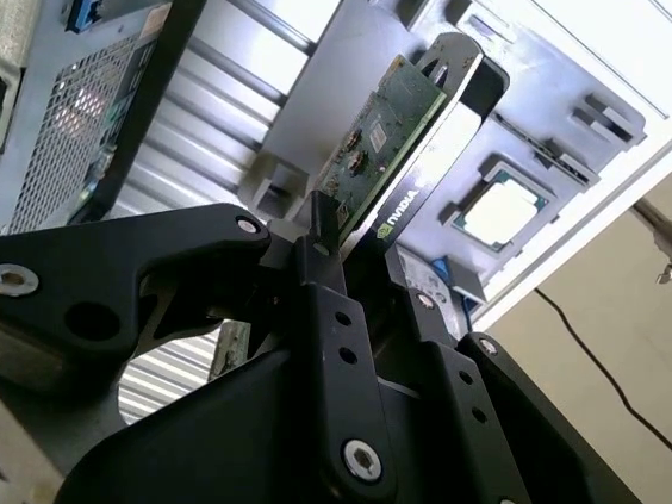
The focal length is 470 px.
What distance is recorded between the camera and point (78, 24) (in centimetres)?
15.7

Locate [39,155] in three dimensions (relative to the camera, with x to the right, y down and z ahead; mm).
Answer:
(-129, -42, 200)

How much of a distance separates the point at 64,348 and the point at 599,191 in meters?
0.383

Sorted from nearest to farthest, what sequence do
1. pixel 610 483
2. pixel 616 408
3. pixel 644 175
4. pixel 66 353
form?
pixel 66 353 → pixel 610 483 → pixel 644 175 → pixel 616 408

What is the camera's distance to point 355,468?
61 millimetres

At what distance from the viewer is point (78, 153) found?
25.1 centimetres

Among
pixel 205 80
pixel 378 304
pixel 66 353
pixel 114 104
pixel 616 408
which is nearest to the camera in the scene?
pixel 66 353

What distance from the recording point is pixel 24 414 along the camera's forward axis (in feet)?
0.196

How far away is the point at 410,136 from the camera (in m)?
0.122

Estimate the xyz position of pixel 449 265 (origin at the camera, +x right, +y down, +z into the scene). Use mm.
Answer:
(90, 10, 375)

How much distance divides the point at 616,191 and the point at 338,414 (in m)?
0.365

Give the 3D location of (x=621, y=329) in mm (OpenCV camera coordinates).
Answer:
(939, 255, 1557)

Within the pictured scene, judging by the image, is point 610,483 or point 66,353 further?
point 610,483

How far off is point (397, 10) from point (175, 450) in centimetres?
29.0

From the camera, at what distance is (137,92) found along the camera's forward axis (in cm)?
29.6

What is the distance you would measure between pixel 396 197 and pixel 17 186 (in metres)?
0.162

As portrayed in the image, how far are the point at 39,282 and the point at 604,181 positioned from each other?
38.0 centimetres

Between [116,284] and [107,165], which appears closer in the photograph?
[116,284]

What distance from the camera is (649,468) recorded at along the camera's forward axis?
2010 millimetres

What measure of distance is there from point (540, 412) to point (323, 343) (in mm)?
49

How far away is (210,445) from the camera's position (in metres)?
0.062

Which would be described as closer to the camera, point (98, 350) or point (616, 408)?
point (98, 350)

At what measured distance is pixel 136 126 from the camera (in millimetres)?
309
